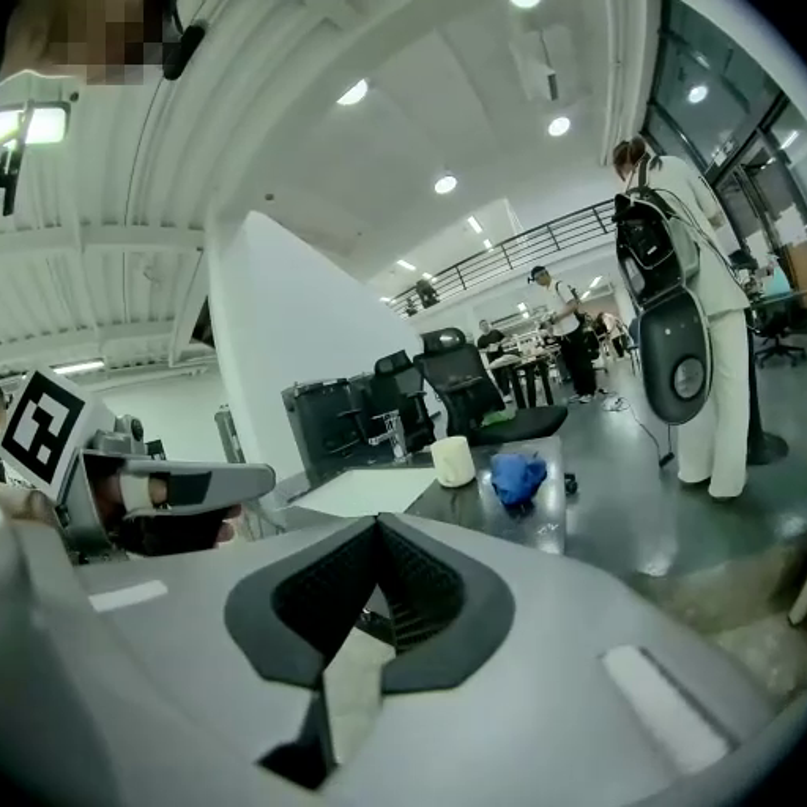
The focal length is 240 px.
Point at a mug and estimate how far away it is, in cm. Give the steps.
Pixel: (454, 461)
Edge pixels: (434, 466), (472, 458)
Size in pixels = √((472 − 434)² + (466 − 458)²) = 39 px
Real size ≈ 8.5 cm
Distance = focal length × real size / size in pixels = 240 × 8.5 / 39 = 52.3 cm
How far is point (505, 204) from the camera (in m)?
4.692
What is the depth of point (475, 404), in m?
1.427
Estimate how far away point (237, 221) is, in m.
1.340
